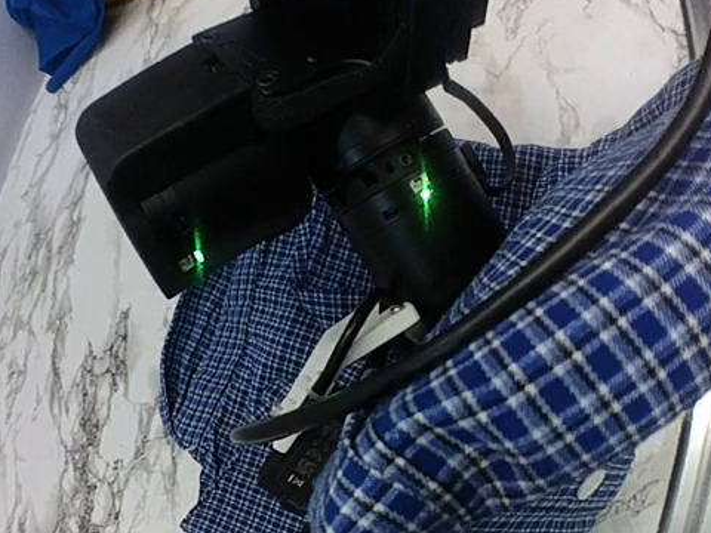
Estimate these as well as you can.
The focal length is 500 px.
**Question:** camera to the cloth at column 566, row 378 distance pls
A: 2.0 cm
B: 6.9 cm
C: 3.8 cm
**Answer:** B: 6.9 cm

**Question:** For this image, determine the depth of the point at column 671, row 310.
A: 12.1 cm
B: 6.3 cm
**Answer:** B: 6.3 cm

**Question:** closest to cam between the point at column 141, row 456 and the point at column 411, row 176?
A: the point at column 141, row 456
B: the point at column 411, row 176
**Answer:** B: the point at column 411, row 176

